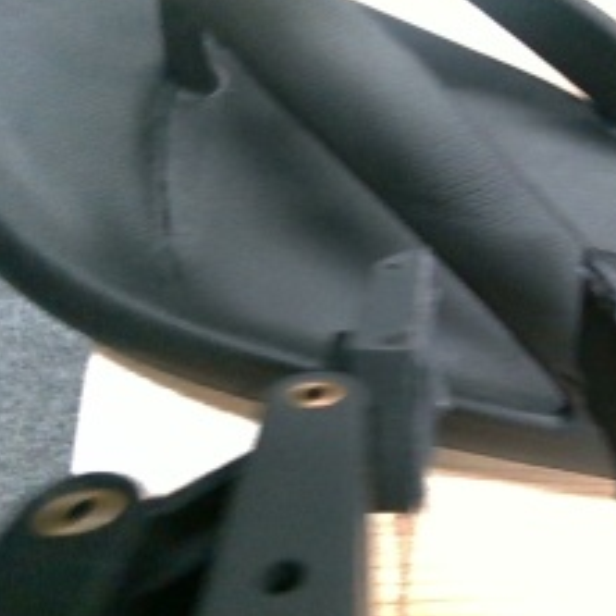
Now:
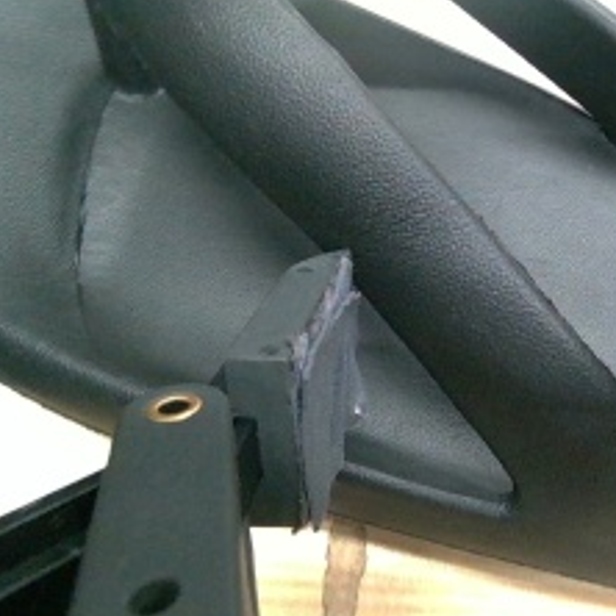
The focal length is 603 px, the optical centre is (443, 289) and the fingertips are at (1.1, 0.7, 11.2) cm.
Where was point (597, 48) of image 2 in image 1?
[598, 44]
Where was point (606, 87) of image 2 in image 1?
[604, 77]
